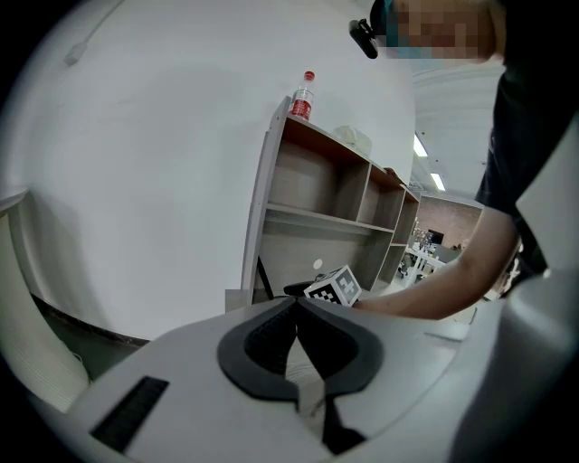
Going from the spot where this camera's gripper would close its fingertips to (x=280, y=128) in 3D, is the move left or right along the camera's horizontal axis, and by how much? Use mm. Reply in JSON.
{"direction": "left", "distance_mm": 32}

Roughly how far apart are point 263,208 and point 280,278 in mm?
350

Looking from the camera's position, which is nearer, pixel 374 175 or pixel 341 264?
pixel 374 175

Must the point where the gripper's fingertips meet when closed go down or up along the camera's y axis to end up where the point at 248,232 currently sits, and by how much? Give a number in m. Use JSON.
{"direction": "up", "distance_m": 0.046}

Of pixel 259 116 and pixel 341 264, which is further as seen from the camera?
pixel 341 264

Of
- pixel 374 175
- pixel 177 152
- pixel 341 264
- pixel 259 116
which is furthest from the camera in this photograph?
pixel 341 264

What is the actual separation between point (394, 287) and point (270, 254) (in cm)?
84.8

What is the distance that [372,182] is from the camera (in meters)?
0.595

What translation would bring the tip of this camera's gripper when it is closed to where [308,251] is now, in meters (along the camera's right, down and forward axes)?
(0.067, 0.036, 0.447)

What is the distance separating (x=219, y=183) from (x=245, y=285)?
1.047ft

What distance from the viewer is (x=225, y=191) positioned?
37.2 centimetres

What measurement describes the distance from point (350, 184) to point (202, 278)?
0.628 m

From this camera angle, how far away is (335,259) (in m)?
0.637

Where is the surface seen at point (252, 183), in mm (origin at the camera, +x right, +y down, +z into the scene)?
(-116, -145, 397)

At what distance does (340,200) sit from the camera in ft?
1.650

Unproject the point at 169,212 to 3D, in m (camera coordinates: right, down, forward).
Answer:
(-0.358, -0.051, 0.323)

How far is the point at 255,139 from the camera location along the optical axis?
358 millimetres

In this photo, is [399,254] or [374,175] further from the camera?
[399,254]

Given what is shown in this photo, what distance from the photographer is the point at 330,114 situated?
1.351 ft

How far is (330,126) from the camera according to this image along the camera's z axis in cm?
42.7

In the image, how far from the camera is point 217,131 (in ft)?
1.020

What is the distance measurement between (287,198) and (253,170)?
0.142 meters

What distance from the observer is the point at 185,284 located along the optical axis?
39.5 centimetres

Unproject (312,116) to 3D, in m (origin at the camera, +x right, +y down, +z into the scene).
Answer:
(0.076, -0.400, 0.392)

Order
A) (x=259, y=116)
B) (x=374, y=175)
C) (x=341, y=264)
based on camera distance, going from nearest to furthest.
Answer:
1. (x=259, y=116)
2. (x=374, y=175)
3. (x=341, y=264)

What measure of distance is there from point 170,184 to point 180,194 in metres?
0.043

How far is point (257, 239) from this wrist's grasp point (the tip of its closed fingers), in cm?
22.4
